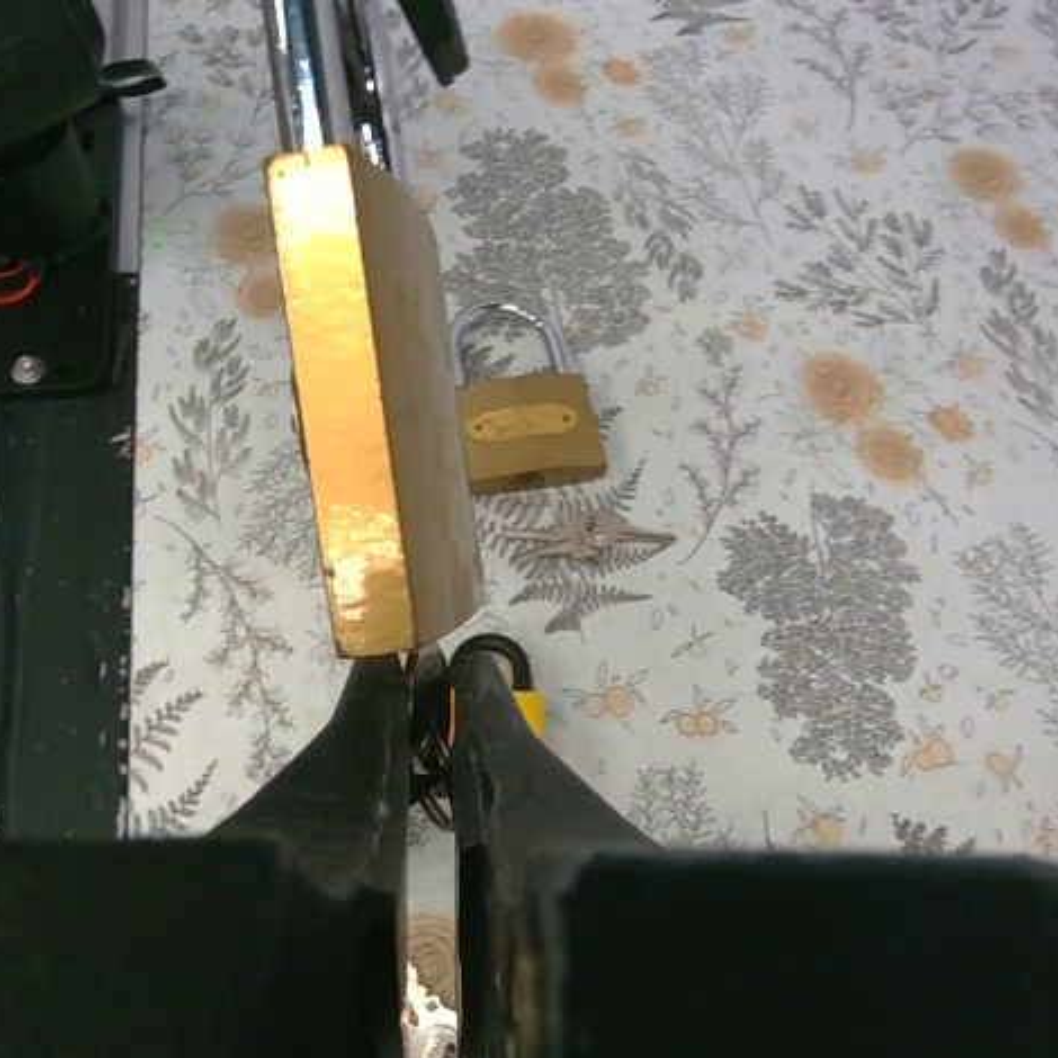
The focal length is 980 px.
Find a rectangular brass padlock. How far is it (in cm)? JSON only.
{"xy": [361, 269], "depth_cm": 9.5}
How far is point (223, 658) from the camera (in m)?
0.400
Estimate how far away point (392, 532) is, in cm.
9.8
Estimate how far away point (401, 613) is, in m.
0.099
